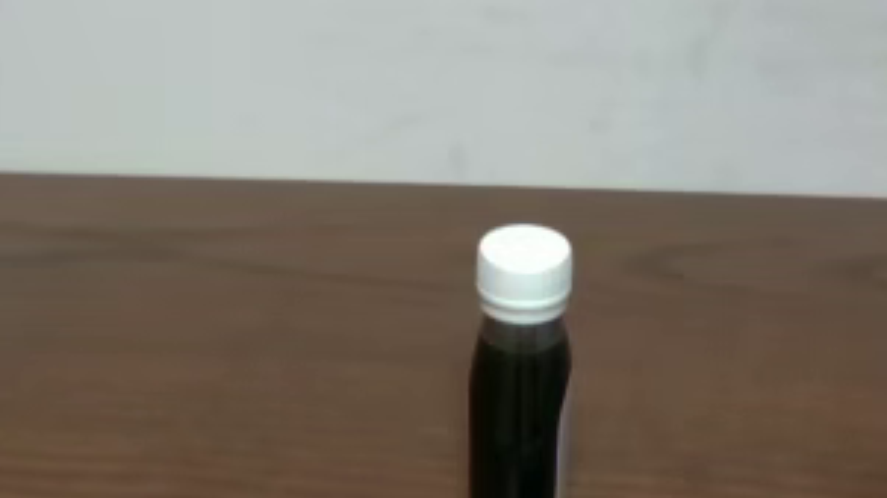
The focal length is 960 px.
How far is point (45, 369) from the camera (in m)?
0.443
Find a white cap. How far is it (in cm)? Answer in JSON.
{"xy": [526, 257], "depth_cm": 29.0}
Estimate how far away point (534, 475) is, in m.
0.325
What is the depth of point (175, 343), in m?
0.462
